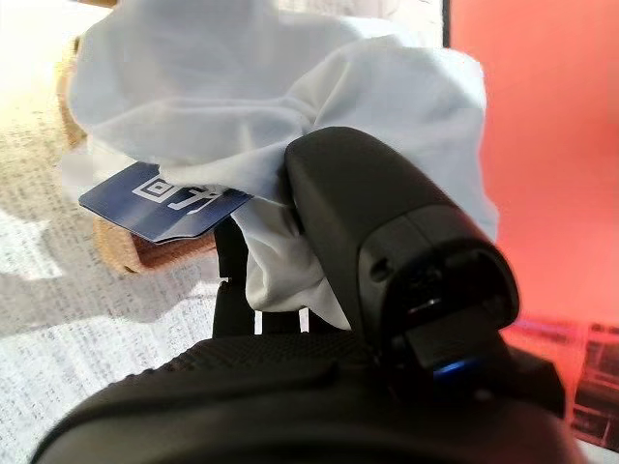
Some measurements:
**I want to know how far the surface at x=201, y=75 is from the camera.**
about 103 mm

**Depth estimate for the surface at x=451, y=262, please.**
about 45 mm

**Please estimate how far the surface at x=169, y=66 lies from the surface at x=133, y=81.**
about 14 mm

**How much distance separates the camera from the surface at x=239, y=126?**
about 90 mm

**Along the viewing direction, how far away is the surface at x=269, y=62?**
about 106 mm

